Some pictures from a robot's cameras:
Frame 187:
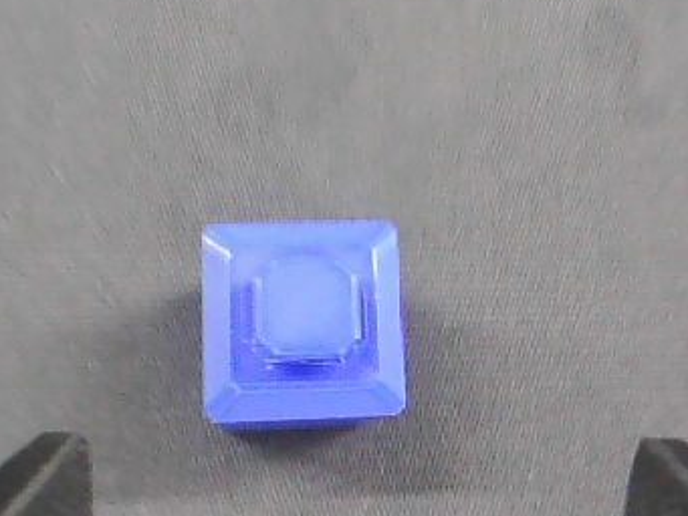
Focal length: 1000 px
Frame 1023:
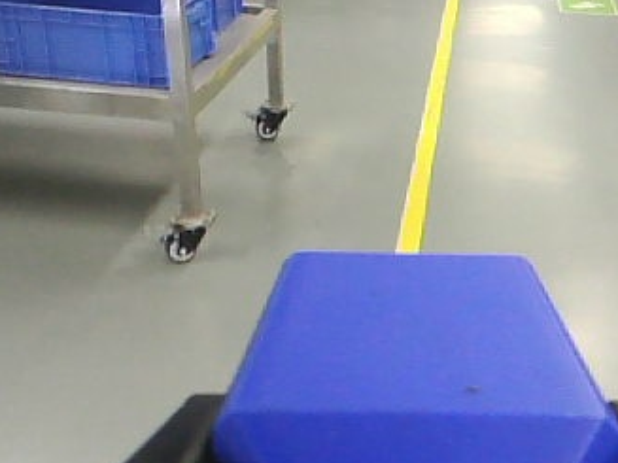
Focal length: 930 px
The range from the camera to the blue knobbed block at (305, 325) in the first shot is 0.211 m.
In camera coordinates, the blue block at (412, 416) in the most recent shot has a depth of 0.104 m.
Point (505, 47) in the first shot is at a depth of 0.325 m.
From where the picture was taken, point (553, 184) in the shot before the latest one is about 0.317 m away.
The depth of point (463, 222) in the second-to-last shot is 0.311 m.
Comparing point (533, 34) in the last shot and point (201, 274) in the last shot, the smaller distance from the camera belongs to point (201, 274) in the last shot.
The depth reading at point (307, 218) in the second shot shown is 2.326 m.
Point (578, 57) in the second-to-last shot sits 0.327 m from the camera.
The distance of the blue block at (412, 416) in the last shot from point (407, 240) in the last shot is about 2.116 m.
